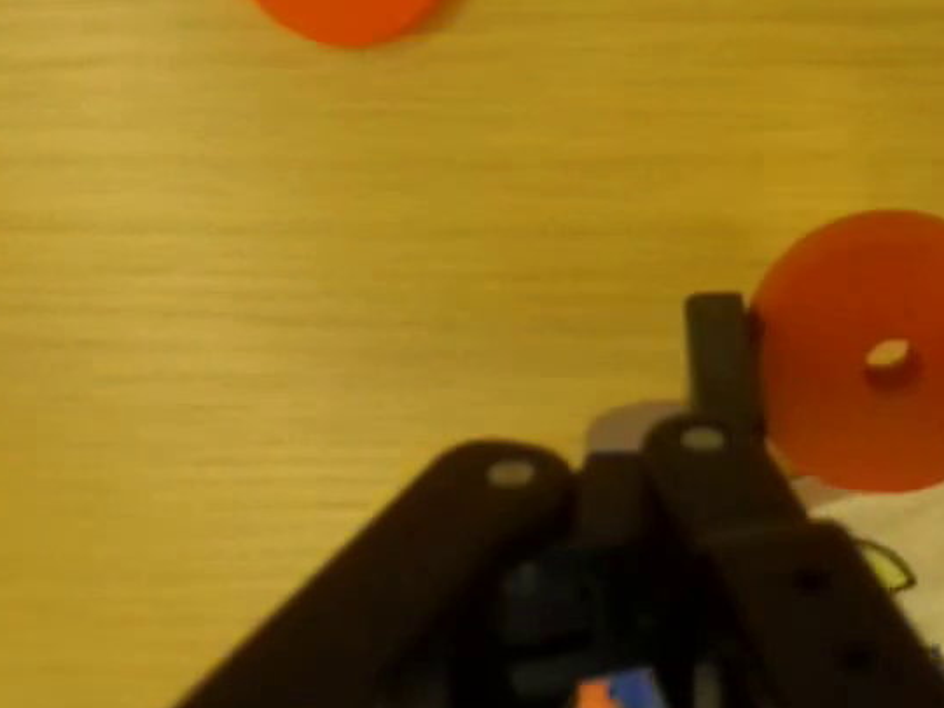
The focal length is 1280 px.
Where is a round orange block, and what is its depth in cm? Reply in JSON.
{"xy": [894, 277], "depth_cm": 15.8}
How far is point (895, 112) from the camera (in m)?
0.206
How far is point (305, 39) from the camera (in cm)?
20.7
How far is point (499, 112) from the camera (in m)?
0.209
